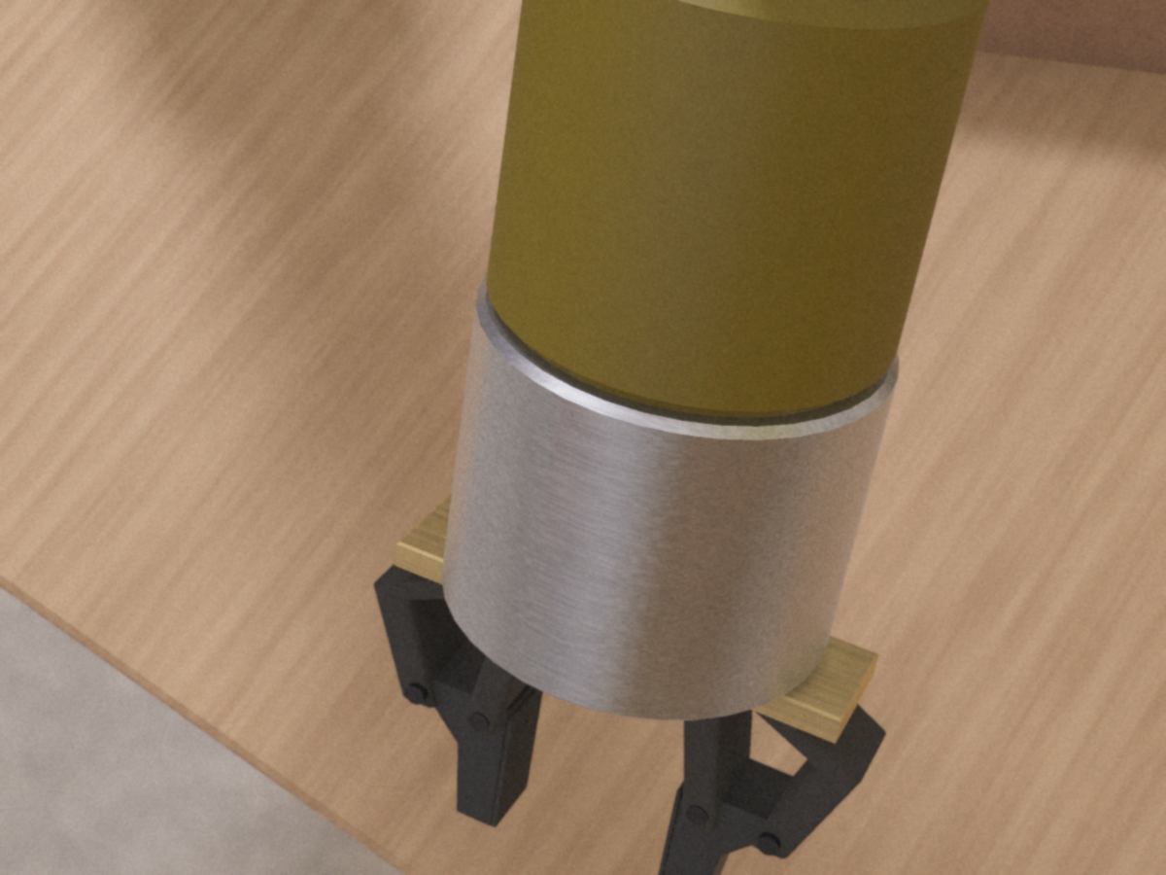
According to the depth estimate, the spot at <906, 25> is 271mm from the camera.
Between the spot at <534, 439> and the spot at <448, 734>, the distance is 234mm.
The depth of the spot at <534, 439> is 312mm.
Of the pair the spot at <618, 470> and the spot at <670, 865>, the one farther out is the spot at <670, 865>.
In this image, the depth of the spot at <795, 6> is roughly 266mm.
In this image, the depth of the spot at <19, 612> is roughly 1435mm.
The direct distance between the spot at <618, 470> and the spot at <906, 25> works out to 84mm.
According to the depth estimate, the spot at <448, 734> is 529mm from the camera.
